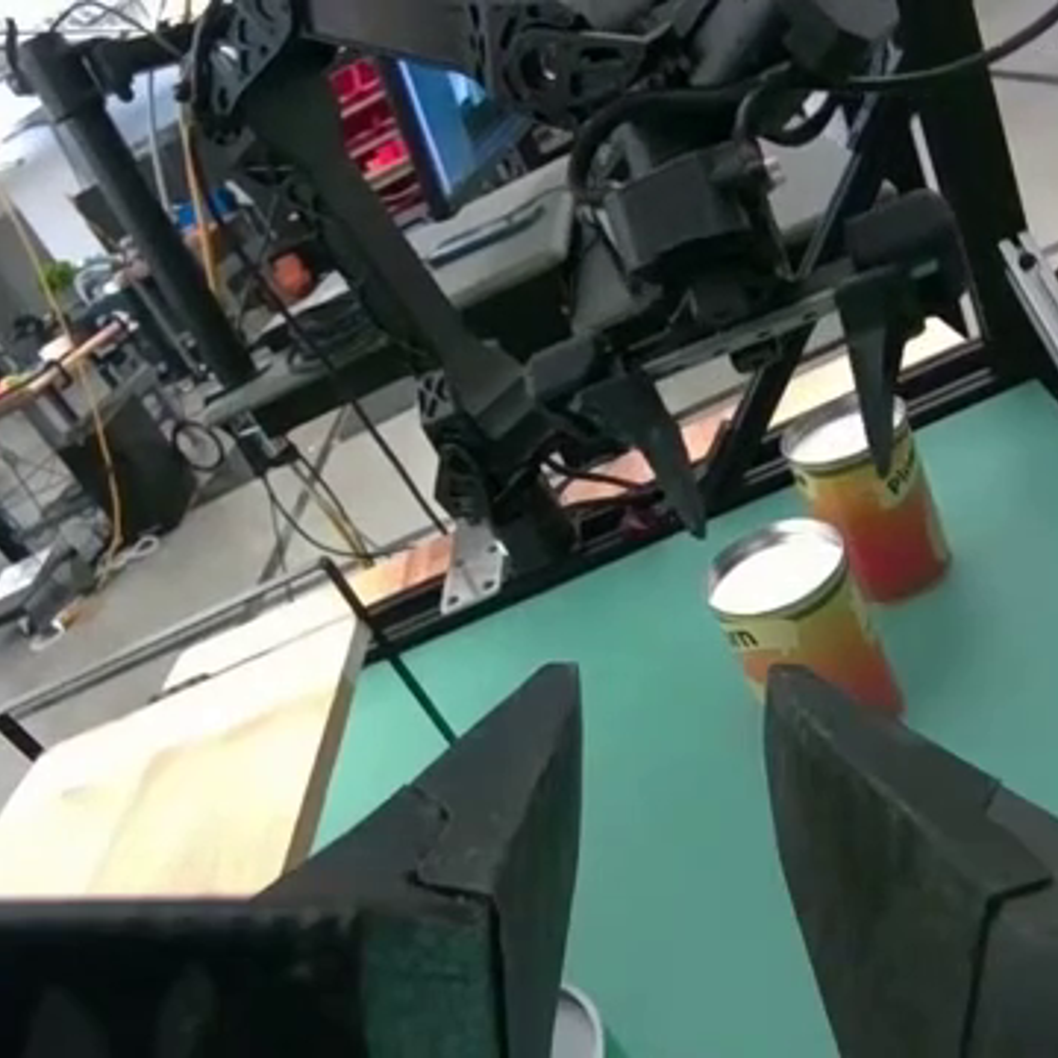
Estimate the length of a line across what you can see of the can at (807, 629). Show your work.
Physical span ≈ 6.0 cm
Edges: (739, 656), (865, 608)
Span in pixels = sqrt((865 - 739)^2 + (656 - 608)^2) = 135 px
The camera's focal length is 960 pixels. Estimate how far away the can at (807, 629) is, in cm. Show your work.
Depth = focal length * physical span / span in pixels = 960 * 6.0 / 135 = 42.7 cm
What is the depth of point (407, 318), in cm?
61.5
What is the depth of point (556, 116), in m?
0.433
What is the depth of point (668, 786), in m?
0.490
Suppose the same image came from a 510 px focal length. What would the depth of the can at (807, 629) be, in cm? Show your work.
Depth = focal length * physical span / span in pixels = 510 * 6.0 / 135 = 22.7 cm
